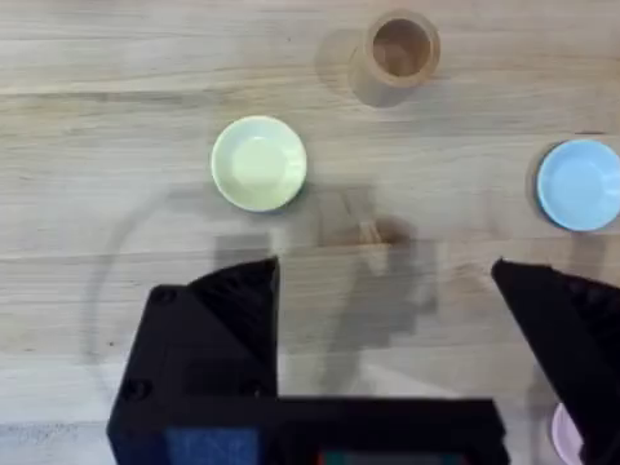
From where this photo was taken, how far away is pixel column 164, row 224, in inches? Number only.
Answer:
15.5
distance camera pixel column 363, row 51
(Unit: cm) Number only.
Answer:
35.6
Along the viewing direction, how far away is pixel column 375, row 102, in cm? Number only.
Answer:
40.3
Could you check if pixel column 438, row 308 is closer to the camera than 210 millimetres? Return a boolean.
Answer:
False
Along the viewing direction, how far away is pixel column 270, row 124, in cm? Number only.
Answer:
39.2
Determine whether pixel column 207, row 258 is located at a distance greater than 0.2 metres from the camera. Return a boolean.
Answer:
True
